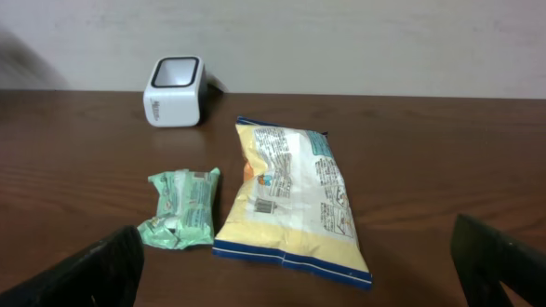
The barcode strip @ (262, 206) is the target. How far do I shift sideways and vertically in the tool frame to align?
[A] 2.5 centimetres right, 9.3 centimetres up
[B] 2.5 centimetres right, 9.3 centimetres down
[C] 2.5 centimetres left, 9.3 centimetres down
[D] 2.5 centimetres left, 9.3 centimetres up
C
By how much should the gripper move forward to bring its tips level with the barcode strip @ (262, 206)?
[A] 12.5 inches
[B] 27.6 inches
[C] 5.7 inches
C
